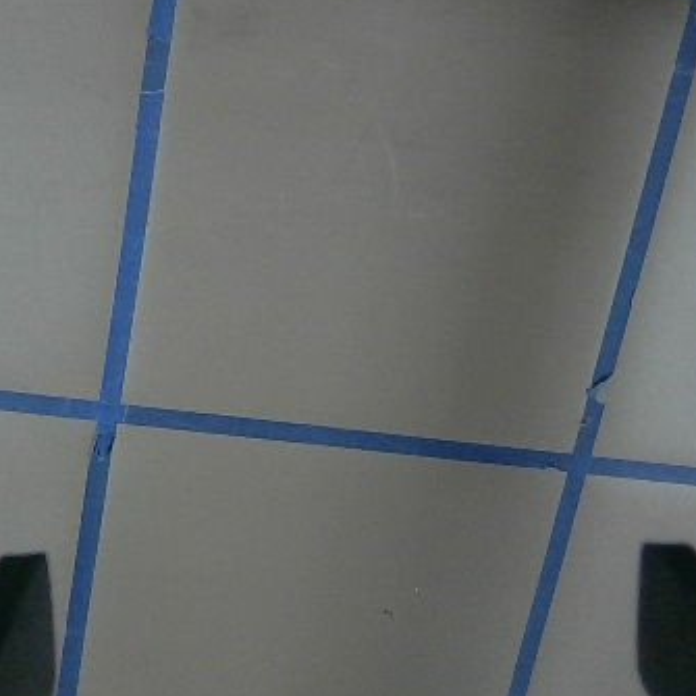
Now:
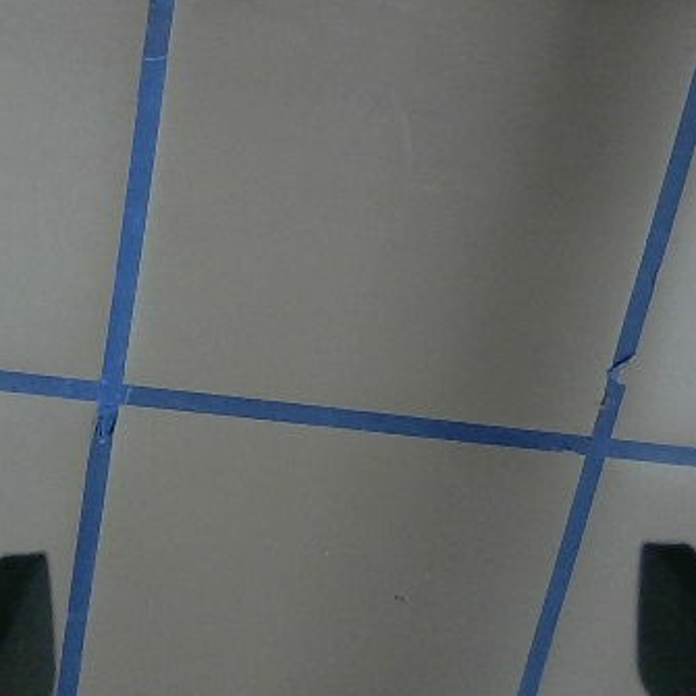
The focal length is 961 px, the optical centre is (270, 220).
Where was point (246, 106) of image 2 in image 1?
[239, 137]
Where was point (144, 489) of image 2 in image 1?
[140, 506]
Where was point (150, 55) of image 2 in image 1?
[148, 88]
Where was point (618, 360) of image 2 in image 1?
[597, 379]
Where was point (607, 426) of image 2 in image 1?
[588, 444]
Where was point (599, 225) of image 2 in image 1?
[576, 250]
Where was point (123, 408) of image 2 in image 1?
[121, 427]
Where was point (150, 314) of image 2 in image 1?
[147, 336]
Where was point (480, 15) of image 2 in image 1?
[461, 51]
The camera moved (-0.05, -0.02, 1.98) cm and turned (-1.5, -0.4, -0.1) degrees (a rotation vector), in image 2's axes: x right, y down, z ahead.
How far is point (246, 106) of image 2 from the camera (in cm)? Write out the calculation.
Same point in image 1: (239, 137)
Lens distortion: small
With the camera's turn undone = (239, 137) rotated by (1.5, 0.4, 0.1) degrees = (246, 112)
Disparity in y = 112 − 106 = 6 px, too small to triangulate
Depth by eye ≈ 41.5 cm
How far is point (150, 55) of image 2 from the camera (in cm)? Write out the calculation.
Same point in image 1: (148, 88)
Lens distortion: small
With the camera's turn undone = (148, 88) rotated by (1.5, 0.4, 0.1) degrees = (155, 62)
Disparity in y = 62 − 55 = 7 px, too small to triangulate
Depth by eye ≈ 40.6 cm
